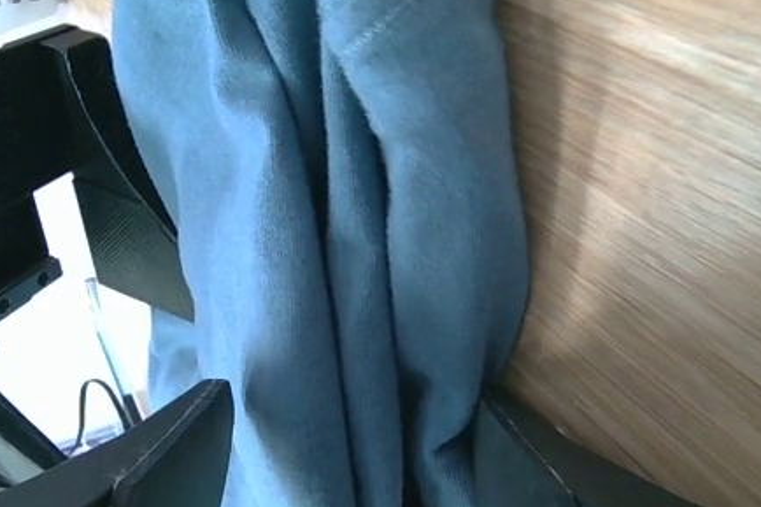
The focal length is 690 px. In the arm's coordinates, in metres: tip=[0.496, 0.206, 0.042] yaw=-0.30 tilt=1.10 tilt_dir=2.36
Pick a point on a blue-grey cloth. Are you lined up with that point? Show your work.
Blue-grey cloth: at (316, 102)
Where the gripper would land if lowered straight down: (347, 394)
Error right in the picture ~ -0.008 m
Error up in the picture ~ 0.060 m
Picture right, in the arm's axes = (cos(yaw), sin(yaw)) = (cos(-0.30), sin(-0.30)) = (0.955, -0.296)
Picture up, in the arm's axes = (-sin(yaw), cos(yaw)) = (0.296, 0.955)
Move = error right * picture right + error up * picture up = -0.008 * (0.955, -0.296) + 0.060 * (0.296, 0.955) = (0.010, 0.060) m
Goal = tip + move = (0.496, 0.206) + (0.010, 0.060) = (0.506, 0.266) m
Distance to move = sqrt(0.010**2 + 0.060**2) = 0.061 m
Lined up (within 0.02 m)? 0.061 >= 0.02, so no
